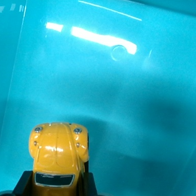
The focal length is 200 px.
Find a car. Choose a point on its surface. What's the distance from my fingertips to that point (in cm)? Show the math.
Where the fingertips would meet: at (57, 190), depth ≈ 16.4 cm
Car: at (56, 169), depth ≈ 14.3 cm
Forward = object depth − fingertip depth = 14.3 − 16.4 = -2.1 cm
Right of the fingertips ≈ 0.1 cm
Down from the fingertips ≈ -2.3 cm
Total distance = √(forward² + right² + down²) = √((-2.1)² + 0.1² + (-2.3)²) = 3.1 cm
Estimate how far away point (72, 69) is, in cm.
22.3
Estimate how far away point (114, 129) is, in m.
0.230
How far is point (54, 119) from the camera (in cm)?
24.3
